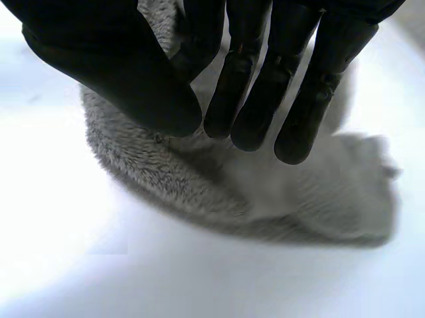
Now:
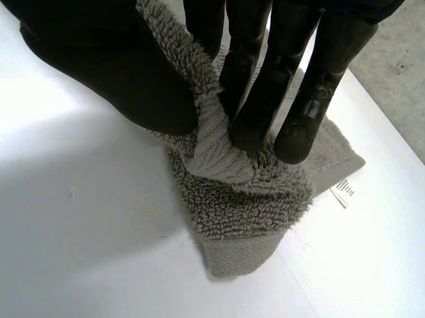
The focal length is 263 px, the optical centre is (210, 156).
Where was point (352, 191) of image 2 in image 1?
out of view
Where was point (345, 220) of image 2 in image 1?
out of view
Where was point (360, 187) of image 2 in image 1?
out of view
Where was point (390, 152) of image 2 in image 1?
out of view
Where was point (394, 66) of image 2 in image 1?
out of view
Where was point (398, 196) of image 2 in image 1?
out of view
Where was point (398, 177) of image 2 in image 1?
out of view
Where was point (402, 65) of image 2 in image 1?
out of view
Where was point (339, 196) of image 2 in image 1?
out of view
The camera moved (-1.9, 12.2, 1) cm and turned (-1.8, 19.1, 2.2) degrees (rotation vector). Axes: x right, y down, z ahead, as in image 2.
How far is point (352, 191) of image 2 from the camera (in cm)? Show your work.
Match in image 1: out of view, so can't triangulate
Depth ≈ 26.8 cm
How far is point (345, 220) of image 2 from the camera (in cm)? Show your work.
Match in image 1: out of view, so can't triangulate
Depth ≈ 23.5 cm
